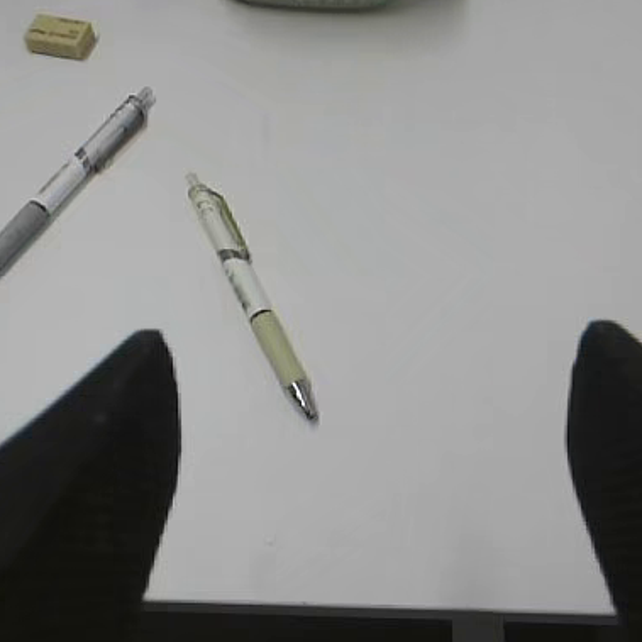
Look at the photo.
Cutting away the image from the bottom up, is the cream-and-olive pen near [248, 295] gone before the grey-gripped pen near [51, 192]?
yes
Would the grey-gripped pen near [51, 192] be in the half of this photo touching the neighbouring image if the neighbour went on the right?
no
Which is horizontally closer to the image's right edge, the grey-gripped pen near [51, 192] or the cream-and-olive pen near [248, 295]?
the cream-and-olive pen
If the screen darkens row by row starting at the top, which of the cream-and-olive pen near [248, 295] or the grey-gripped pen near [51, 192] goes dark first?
the grey-gripped pen
